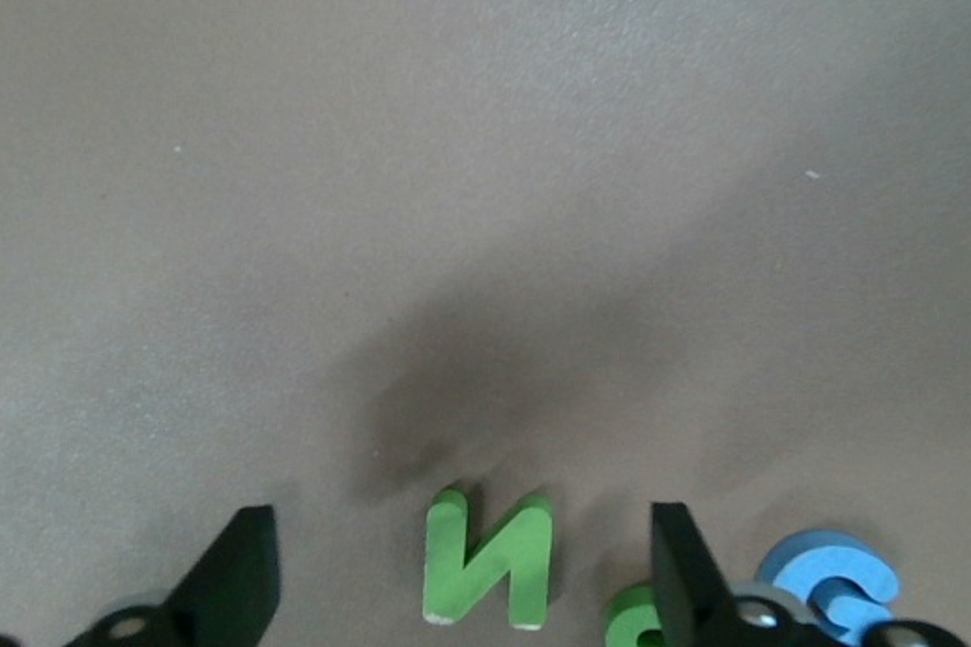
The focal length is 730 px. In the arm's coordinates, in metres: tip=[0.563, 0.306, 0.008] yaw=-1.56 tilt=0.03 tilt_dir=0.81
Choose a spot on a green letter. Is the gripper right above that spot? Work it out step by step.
Green letter: pixel (517, 548)
Where the gripper would land: (466, 507)
Offset right in the picture ≈ 0.012 m
Offset up in the picture ≈ -0.011 m
Picture right, in the arm's axes = (cos(yaw), sin(yaw)) = (cos(-1.56), sin(-1.56)) = (0.011, -1.000)
Picture up, in the arm's axes = (-sin(yaw), cos(yaw)) = (1.000, 0.011)
Move = offset right × picture right + offset up × picture up = 0.012 × (0.011, -1.000) + (-0.011) × (1.000, 0.011) = (-0.011, -0.012) m
Target = tip + move = (0.563, 0.306) + (-0.011, -0.012) = (0.552, 0.294) m
Length of the move = √((-0.011)² + (-0.012)²) = 0.016 m
Lined up (within 0.02 m)? 0.016 < 0.02, so yes
